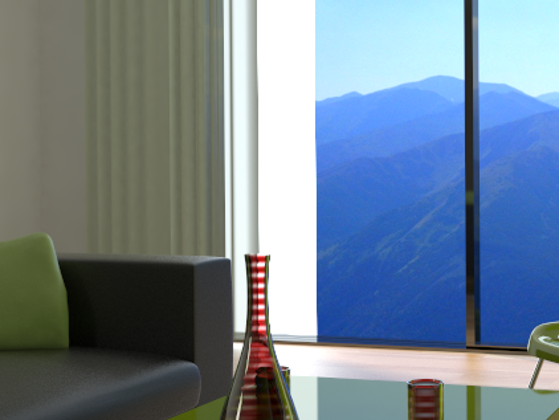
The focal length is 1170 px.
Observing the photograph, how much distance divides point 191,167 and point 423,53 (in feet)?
20.1

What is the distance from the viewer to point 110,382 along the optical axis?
3.15 metres

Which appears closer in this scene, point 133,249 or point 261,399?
point 261,399

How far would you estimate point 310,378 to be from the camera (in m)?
3.13

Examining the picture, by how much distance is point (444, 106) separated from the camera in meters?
11.7

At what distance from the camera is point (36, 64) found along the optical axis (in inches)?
258

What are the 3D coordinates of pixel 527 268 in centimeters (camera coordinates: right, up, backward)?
(248, -59, -1159)

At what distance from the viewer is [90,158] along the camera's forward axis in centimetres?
632

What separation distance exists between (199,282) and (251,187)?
2369 millimetres

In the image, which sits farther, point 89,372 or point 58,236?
point 58,236

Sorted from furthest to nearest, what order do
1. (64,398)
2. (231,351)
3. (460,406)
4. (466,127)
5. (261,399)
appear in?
(466,127) > (231,351) > (64,398) > (460,406) > (261,399)

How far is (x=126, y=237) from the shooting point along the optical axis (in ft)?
20.6

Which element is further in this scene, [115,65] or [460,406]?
[115,65]

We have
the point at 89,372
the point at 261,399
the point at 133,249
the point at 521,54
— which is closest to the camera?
the point at 261,399

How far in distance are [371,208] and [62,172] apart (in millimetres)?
5658

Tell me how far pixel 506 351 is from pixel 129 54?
2.45m

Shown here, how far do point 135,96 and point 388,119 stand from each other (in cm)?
588

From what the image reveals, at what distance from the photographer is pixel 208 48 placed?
601cm

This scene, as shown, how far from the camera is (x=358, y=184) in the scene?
38.6 feet

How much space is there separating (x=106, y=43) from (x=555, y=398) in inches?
159

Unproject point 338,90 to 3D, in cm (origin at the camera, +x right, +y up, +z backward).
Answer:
(59, 119, -1171)

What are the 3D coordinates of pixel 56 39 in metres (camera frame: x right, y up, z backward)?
(-1.20, 0.93, -6.52)

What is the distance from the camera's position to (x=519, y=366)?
517 centimetres
